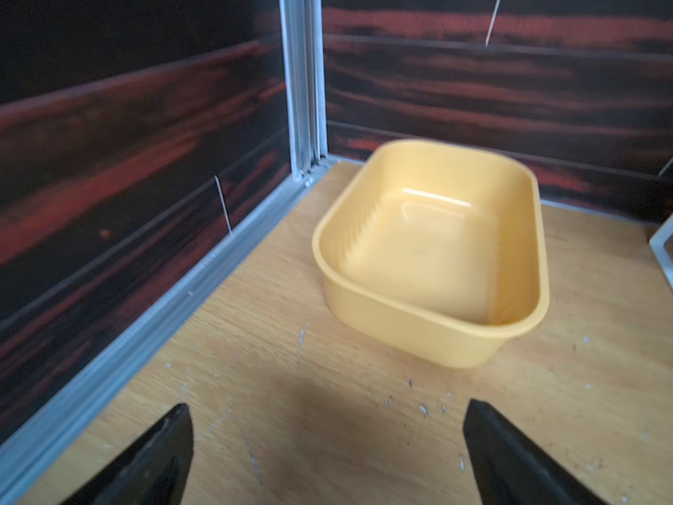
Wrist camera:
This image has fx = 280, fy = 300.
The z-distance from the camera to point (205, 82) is 29.4cm.
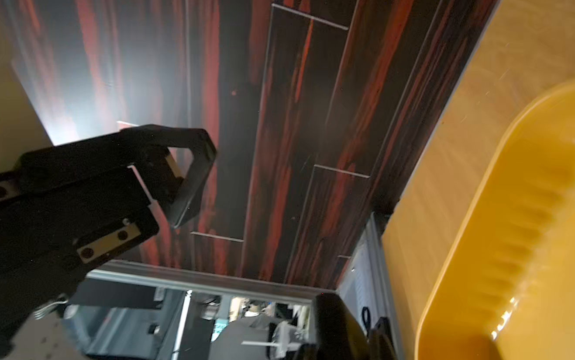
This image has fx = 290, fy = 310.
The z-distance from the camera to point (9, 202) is 15.4cm.
